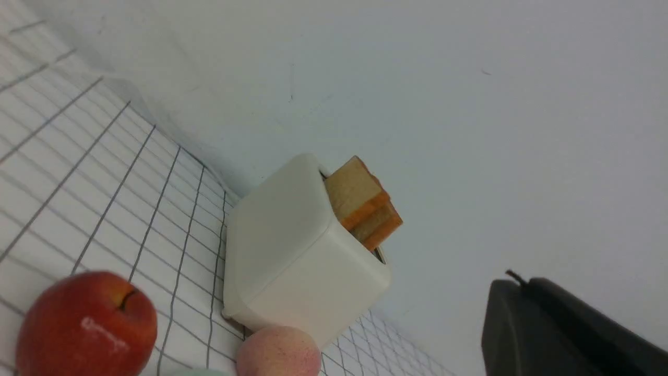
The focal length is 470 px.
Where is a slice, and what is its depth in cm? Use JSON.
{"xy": [372, 231], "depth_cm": 52.9}
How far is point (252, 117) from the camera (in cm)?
77.2
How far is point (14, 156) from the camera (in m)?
0.409
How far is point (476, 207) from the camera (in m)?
0.888
